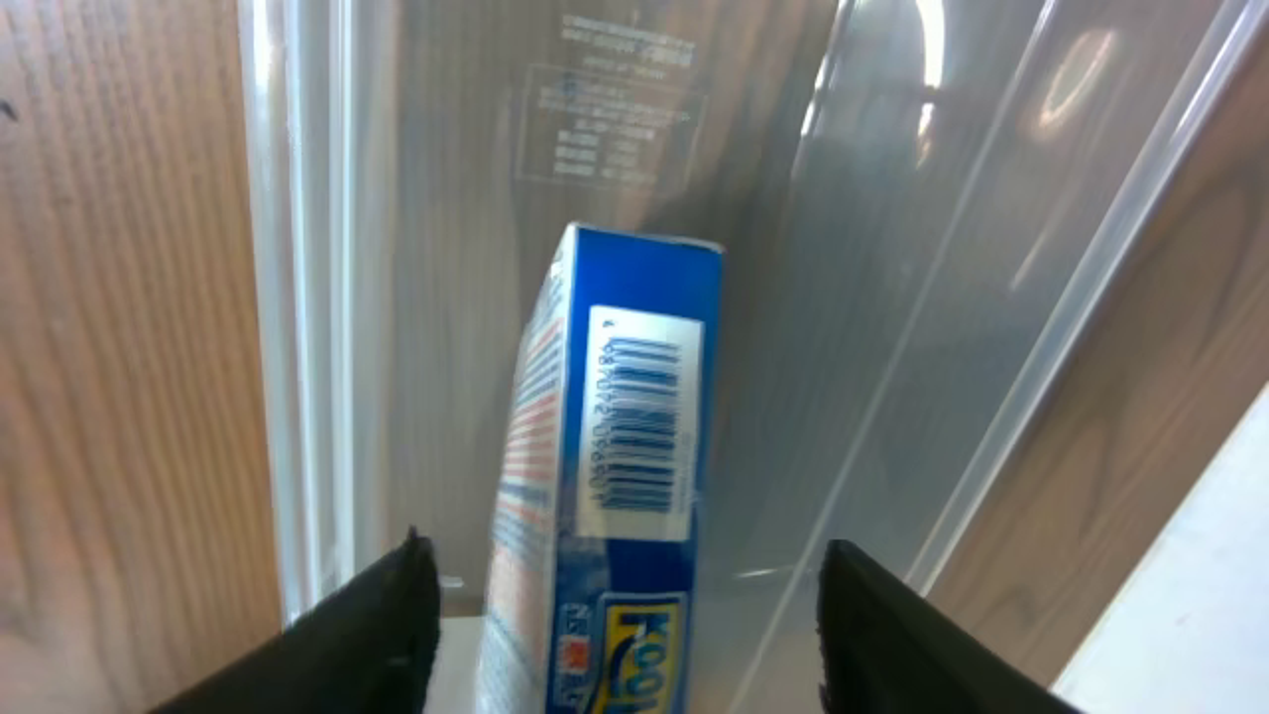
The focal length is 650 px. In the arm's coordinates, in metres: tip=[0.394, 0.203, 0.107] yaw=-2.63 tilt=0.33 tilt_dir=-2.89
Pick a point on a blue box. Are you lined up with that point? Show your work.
Blue box: pixel (591, 562)
Where the gripper would land: (627, 590)
Gap right in the picture: about -0.005 m
Gap up in the picture: about 0.006 m
Picture right, in the arm's axes = (cos(yaw), sin(yaw)) = (cos(-2.63), sin(-2.63)) = (-0.872, -0.490)
Picture up, in the arm's axes = (-sin(yaw), cos(yaw)) = (0.490, -0.872)
Move = gap right * picture right + gap up * picture up = -0.005 * (-0.872, -0.490) + 0.006 * (0.490, -0.872) = (0.007, -0.003) m
Target = tip + move = (0.394, 0.203) + (0.007, -0.003) = (0.401, 0.200) m
Length of the move = sqrt(0.007^2 + (-0.003)^2) = 0.008 m
Lined up (within 0.02 m)? 0.008 < 0.02, so yes
